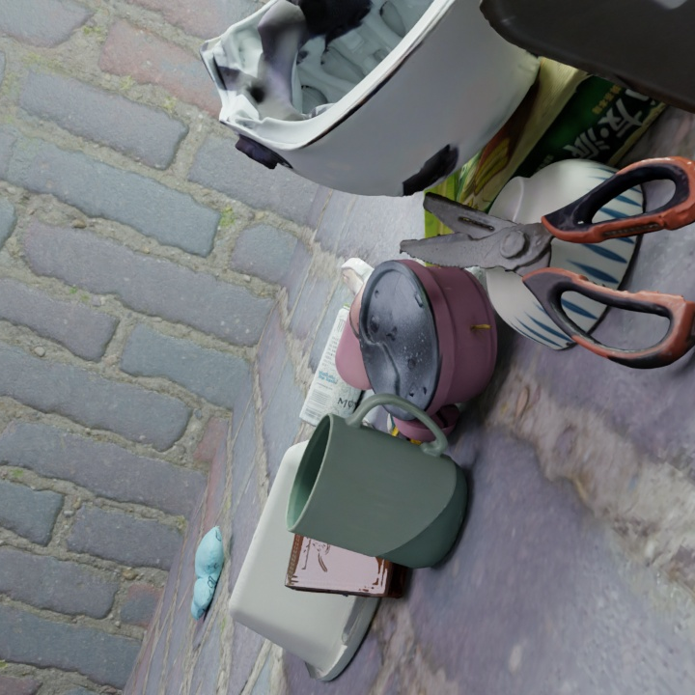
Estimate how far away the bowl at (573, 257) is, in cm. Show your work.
Edges: (562, 160), (561, 350)
Real size ~ 11.6 cm
Apparent size = sqrt((562 - 561)**2 + (350 - 160)**2) = 190 px
Focal length ~ 890 px
Depth = focal length * real size / apparent size = 890 * 11.6 / 190 = 54.3 cm
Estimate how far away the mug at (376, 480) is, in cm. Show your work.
Edges: (300, 459), (466, 510)
Real size ~ 11.9 cm
Apparent size = sqrt((466 - 300)**2 + (510 - 459)**2) = 174 px
Depth = focal length * real size / apparent size = 890 * 11.9 / 174 = 60.9 cm
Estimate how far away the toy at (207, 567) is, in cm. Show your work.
Edges: (212, 528), (205, 614)
Real size ~ 15.8 cm
Apparent size = sqrt((212 - 205)**2 + (614 - 528)**2) = 86 px
Depth = focal length * real size / apparent size = 890 * 15.8 / 86 = 163.5 cm
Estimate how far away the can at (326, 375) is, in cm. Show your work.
Edges: (347, 307), (303, 421)
Real size ~ 14.2 cm
Apparent size = sqrt((347 - 303)**2 + (421 - 307)**2) = 122 px
Depth = focal length * real size / apparent size = 890 * 14.2 / 122 = 103.6 cm
